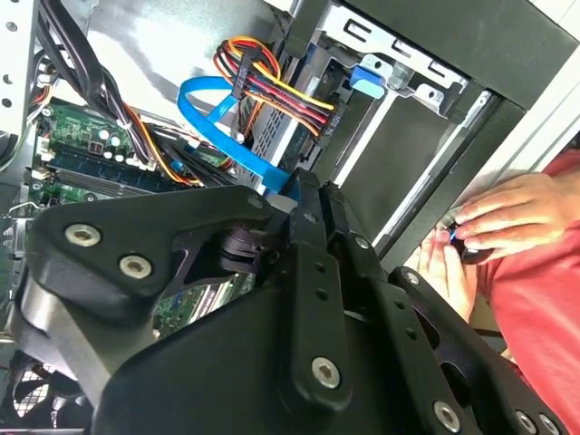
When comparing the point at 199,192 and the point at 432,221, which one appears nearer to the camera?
the point at 199,192

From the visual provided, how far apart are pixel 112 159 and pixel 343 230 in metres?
0.257

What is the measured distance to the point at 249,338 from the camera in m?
0.071

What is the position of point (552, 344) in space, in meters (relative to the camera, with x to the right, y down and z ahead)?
(0.379, 0.185, 0.509)

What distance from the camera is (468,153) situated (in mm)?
194

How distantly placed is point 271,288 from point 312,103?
0.386 ft

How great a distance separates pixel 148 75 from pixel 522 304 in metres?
0.583

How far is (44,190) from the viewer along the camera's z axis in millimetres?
322

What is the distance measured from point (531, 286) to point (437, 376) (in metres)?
0.556

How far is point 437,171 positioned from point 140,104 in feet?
0.822

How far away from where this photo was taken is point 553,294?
1.654 ft

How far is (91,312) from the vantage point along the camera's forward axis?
0.217ft

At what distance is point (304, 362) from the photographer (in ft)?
0.204

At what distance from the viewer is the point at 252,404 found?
5.9cm

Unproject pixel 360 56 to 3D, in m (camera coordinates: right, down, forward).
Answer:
(0.034, -0.075, 0.169)

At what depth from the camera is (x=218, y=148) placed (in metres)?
0.159

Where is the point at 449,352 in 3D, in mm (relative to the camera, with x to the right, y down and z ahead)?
(45, 38, 100)

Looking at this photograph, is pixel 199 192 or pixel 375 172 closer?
pixel 199 192

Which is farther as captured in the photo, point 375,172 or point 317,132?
point 375,172

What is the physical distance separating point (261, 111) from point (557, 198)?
1.255 feet

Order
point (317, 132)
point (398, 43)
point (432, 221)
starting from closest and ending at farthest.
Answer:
point (398, 43)
point (317, 132)
point (432, 221)

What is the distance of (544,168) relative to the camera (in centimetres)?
45.9

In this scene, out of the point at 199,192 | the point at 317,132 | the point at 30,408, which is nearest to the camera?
the point at 199,192
